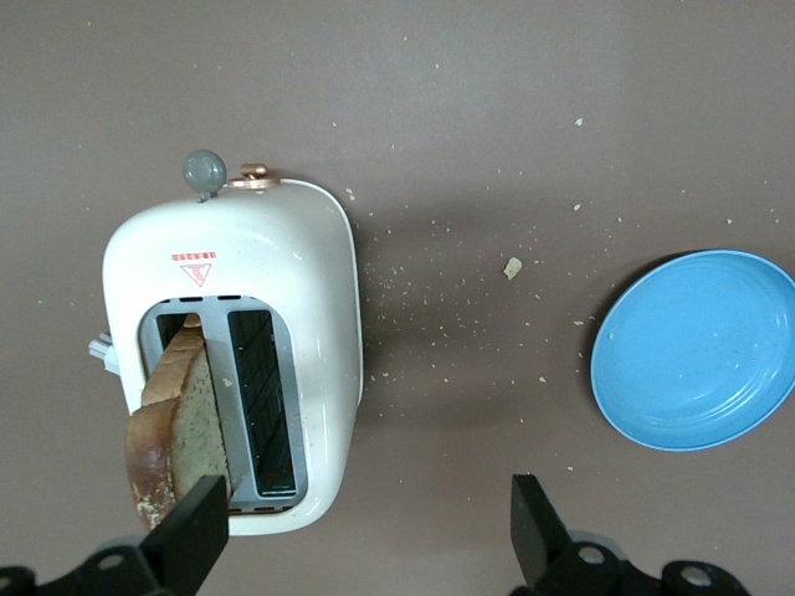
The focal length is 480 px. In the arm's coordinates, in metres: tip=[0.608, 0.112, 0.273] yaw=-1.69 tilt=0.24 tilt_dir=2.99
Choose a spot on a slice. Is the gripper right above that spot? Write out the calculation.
Slice: at (175, 440)
Spot straight below the gripper: (391, 270)
Error right in the picture ≈ -0.100 m
Error up in the picture ≈ -0.024 m
Picture right, in the arm's axes = (cos(yaw), sin(yaw)) = (cos(-1.69), sin(-1.69)) = (-0.119, -0.993)
Picture up, in the arm's axes = (-sin(yaw), cos(yaw)) = (0.993, -0.119)
Move = error right * picture right + error up * picture up = -0.100 * (-0.119, -0.993) + (-0.024) * (0.993, -0.119) = (-0.012, 0.102) m
New position = tip + move = (0.608, 0.112) + (-0.012, 0.102) = (0.596, 0.214) m
Length of the move = sqrt((-0.012)^2 + 0.102^2) = 0.103 m
Lined up (within 0.02 m)? 0.103 >= 0.02, so no
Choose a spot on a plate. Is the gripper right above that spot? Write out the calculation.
Plate: at (693, 359)
Spot straight below the gripper: (391, 270)
Error right in the picture ≈ 0.285 m
Error up in the picture ≈ -0.092 m
Picture right, in the arm's axes = (cos(yaw), sin(yaw)) = (cos(-1.69), sin(-1.69)) = (-0.119, -0.993)
Picture up, in the arm's axes = (-sin(yaw), cos(yaw)) = (0.993, -0.119)
Move = error right * picture right + error up * picture up = 0.285 * (-0.119, -0.993) + (-0.092) * (0.993, -0.119) = (-0.125, -0.272) m
New position = tip + move = (0.608, 0.112) + (-0.125, -0.272) = (0.483, -0.160) m
Length of the move = sqrt((-0.125)^2 + (-0.272)^2) = 0.299 m
Lined up (within 0.02 m)? 0.299 >= 0.02, so no
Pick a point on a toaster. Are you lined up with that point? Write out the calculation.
Toaster: at (252, 255)
Spot straight below the gripper: (391, 270)
Error right in the picture ≈ -0.070 m
Error up in the picture ≈ 0.053 m
Picture right, in the arm's axes = (cos(yaw), sin(yaw)) = (cos(-1.69), sin(-1.69)) = (-0.119, -0.993)
Picture up, in the arm's axes = (-sin(yaw), cos(yaw)) = (0.993, -0.119)
Move = error right * picture right + error up * picture up = -0.070 * (-0.119, -0.993) + 0.053 * (0.993, -0.119) = (0.061, 0.063) m
New position = tip + move = (0.608, 0.112) + (0.061, 0.063) = (0.669, 0.175) m
Length of the move = sqrt(0.061^2 + 0.063^2) = 0.088 m
Lined up (within 0.02 m)? 0.088 >= 0.02, so no
